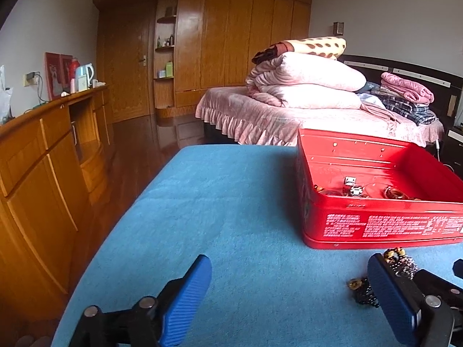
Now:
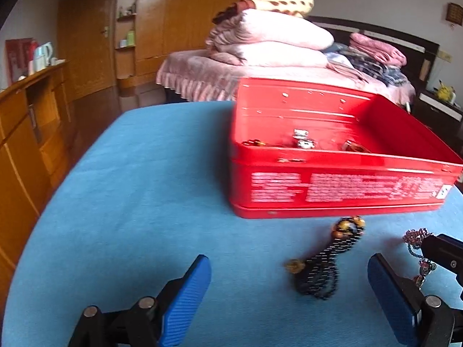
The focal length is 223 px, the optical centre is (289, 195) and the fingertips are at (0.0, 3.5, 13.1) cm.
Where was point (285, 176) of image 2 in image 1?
[349, 217]
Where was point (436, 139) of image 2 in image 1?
[459, 182]
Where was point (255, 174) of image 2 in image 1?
[329, 215]
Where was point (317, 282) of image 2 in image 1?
[372, 294]
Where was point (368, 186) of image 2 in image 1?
[407, 225]
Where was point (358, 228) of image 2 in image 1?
[400, 256]
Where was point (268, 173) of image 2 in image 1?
[337, 215]
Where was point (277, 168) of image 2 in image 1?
[344, 211]
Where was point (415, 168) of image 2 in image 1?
[443, 209]
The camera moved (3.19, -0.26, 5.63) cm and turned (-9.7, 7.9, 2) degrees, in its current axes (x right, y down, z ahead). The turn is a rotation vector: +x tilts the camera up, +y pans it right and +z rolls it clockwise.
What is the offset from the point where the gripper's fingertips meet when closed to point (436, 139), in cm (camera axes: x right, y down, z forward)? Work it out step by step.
Same point in image 1: (459, 182)
Lens distortion: too large to triangulate
Depth: about 23.6 cm
Right of the camera: about 19.0 cm
Down from the camera: about -7.3 cm
From the fingertips = (right, down, depth) - fingertips = (19.0, -7.3, 23.6) - (0.0, 3.5, 13.1) = (19.0, -10.8, 10.5) cm
Would the fingertips close on that exact spot? no
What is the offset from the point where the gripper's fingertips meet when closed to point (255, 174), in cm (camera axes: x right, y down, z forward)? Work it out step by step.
Same point in image 1: (329, 215)
Lens distortion: small
Without the rotation = (329, 215) rotated by (9.7, -7.9, -2) degrees = (298, 176)
Parallax in x = 298 - 255 = 43 px
Pixels from centre = 298 - 289 = 9 px
Depth = (focal length * move right - pixels from centre * move ahead) / parallax = (223 * 3.19 - 9 * 5.63) / 43 = (711.37 - 50.67) / 43 = 660.7 / 43 = 15.4 cm
Right of the camera = (x - centre x) * depth / focal length = (255 - 289) * 15.4 / 223 = -2.3 cm
Down from the camera = (y - centre y) * depth / focal length = (174 - 195) * 15.4 / 223 = -1.5 cm
From the fingertips = (right, down, depth) - fingertips = (-2.3, -1.5, 15.4) - (0.0, 3.5, 13.1) = (-2.3, -5.0, 2.3) cm
Would the fingertips close on that exact spot? no
